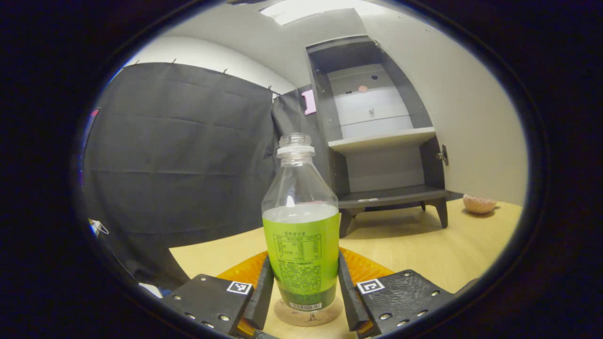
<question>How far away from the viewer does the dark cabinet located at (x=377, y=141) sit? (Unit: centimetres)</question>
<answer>Somewhere near 42.0 centimetres.</answer>
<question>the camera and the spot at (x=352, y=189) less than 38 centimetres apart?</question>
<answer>Nope.</answer>
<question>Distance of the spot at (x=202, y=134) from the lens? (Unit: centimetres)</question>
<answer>84.4 centimetres.</answer>
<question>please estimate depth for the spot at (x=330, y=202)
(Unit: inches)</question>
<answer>Roughly 4.1 inches from the viewpoint.</answer>
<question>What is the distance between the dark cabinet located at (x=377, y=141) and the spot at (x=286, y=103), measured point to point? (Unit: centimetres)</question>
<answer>Best guess: 125.8 centimetres.</answer>
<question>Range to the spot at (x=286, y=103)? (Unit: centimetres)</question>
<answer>140.1 centimetres.</answer>
